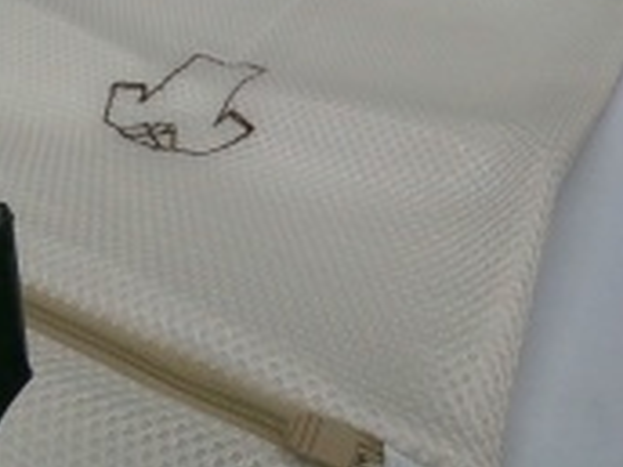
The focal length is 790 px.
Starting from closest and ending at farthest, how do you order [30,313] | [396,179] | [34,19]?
[30,313] → [396,179] → [34,19]

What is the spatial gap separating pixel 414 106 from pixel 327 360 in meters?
0.13

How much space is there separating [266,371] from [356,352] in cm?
2.7

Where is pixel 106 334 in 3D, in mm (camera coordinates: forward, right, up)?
(216, -56, -28)

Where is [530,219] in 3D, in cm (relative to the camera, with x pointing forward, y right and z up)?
(26.7, 7.4, 0.5)

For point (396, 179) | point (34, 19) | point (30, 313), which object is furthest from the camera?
point (34, 19)

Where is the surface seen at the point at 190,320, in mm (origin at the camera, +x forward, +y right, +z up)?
(221, -34, -24)

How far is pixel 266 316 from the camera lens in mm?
228

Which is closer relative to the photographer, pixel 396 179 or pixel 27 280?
pixel 27 280

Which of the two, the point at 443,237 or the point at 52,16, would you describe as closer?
the point at 443,237

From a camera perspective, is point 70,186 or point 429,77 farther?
point 429,77

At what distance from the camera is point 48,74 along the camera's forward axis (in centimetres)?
31.3

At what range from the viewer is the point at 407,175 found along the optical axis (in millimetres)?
280

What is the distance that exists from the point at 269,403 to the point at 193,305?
1.53 inches

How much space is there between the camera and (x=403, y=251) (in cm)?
25.3

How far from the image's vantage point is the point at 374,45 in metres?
0.34

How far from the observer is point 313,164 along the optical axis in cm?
28.2

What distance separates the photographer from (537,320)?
9.29 inches

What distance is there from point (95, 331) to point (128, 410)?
0.03 meters

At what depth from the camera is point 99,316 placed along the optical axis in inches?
8.66

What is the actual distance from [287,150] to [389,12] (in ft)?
0.39

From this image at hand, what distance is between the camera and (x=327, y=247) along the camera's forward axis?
25.1cm

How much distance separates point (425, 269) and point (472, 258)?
0.053ft
